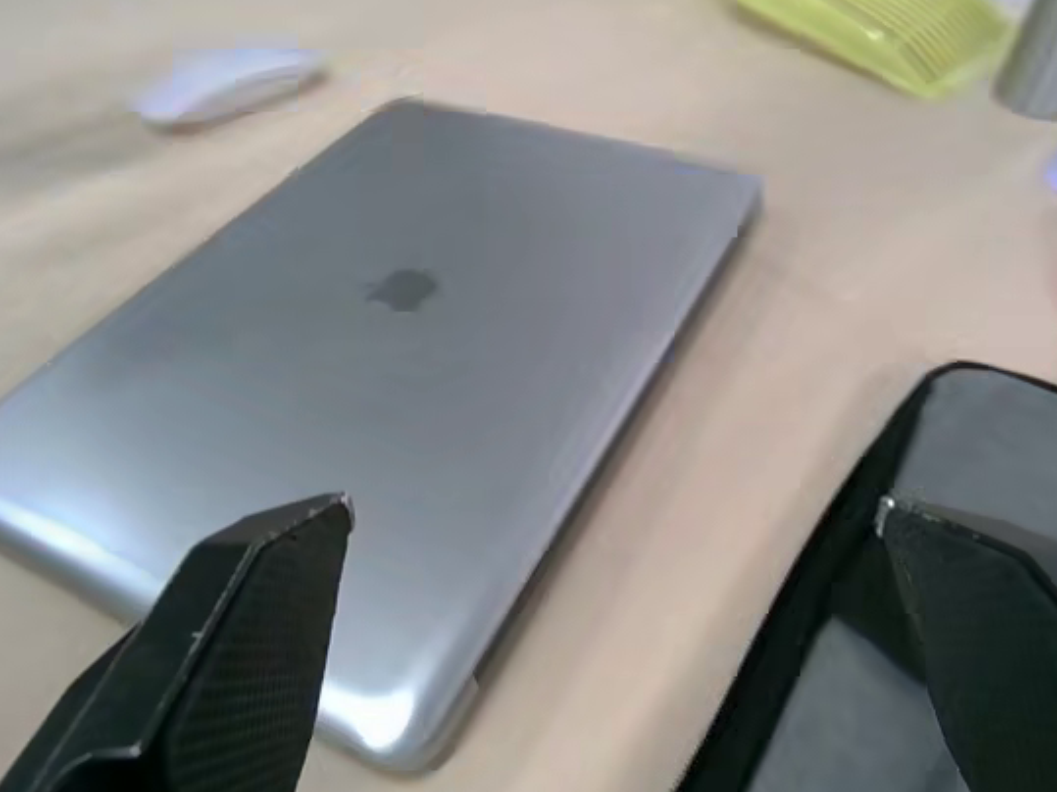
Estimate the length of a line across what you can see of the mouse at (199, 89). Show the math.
Physical size ≈ 11.2 cm
Endpoints: (135, 111), (313, 52)
Apparent size = √((313 − 135)² + (111 − 52)²) = 188 px
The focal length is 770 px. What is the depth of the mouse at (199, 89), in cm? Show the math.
Depth = focal length × physical size / apparent size = 770 × 11.2 / 188 = 45.9 cm
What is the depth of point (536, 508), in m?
0.237
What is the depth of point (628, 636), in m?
0.223
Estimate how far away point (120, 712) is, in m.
0.059
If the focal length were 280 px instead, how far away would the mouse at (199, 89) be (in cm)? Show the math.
Depth = focal length × physical size / apparent size = 280 × 11.2 / 188 = 16.7 cm
